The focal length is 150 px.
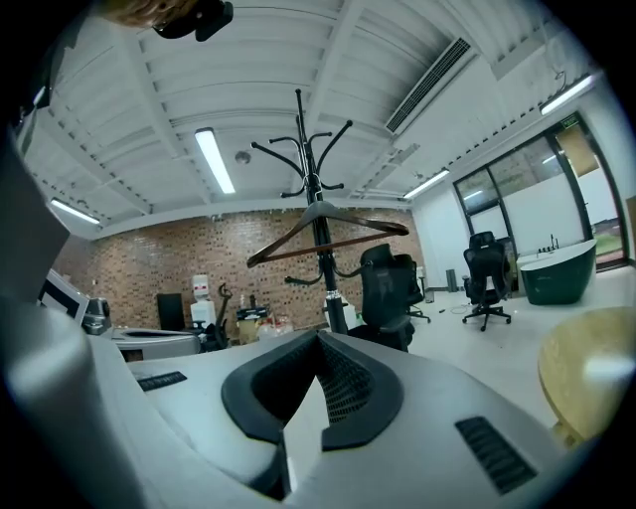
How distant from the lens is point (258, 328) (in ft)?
10.445

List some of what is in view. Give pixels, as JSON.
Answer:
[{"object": "stand", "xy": [314, 197]}]

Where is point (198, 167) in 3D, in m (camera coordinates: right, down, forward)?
(-2.904, -2.151, 2.964)

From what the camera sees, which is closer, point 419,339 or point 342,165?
point 419,339

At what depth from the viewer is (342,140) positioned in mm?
3023

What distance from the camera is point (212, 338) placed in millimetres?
2282

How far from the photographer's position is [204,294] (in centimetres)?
351.7

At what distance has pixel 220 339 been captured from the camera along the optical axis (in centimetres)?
232.0

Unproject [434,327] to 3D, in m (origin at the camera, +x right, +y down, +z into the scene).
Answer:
(2.857, 1.768, 2.719)

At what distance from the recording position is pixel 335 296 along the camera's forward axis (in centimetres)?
72.4

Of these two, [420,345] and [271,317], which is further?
[271,317]

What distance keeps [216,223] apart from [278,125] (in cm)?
328.3

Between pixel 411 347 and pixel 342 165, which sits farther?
pixel 342 165

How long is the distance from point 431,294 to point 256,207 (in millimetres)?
6860

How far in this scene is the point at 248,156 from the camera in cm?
249.1

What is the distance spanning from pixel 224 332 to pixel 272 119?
430.3cm

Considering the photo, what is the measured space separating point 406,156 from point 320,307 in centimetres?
512.4

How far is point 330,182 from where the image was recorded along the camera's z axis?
4679 millimetres
